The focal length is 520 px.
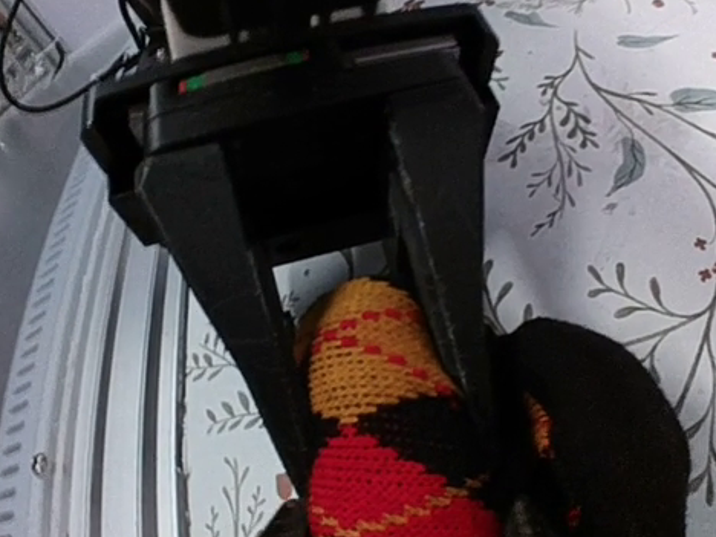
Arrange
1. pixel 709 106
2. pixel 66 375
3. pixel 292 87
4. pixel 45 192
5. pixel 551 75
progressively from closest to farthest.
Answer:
pixel 292 87
pixel 709 106
pixel 551 75
pixel 66 375
pixel 45 192

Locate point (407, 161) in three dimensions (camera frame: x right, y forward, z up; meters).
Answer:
(0.010, 0.101, 0.021)

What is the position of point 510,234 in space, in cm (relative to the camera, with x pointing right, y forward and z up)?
(4.7, 15.6, 1.0)

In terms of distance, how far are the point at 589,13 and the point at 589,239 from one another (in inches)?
5.15

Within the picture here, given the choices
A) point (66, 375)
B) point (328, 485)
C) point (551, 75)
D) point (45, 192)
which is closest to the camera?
point (328, 485)

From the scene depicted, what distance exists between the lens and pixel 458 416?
89 millimetres

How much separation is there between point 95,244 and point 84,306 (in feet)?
0.14

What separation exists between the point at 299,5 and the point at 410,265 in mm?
60

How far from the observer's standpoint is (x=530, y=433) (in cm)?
10.3

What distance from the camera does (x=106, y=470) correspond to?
173 millimetres

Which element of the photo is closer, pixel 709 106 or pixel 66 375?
pixel 709 106

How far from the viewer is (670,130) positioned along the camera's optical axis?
0.15m

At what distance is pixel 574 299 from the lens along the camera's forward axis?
13.5cm

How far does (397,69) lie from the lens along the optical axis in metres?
0.11

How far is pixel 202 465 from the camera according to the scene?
0.515 feet

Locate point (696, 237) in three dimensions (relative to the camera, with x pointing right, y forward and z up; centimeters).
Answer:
(9.6, 12.7, 0.8)

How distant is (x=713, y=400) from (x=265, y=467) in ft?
0.41

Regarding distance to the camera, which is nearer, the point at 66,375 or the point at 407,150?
the point at 407,150

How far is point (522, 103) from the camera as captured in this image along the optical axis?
0.19 metres

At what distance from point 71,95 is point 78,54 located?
0.704 feet

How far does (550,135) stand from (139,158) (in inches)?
5.30

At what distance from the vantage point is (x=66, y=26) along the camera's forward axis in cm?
59.9

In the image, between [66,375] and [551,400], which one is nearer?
[551,400]
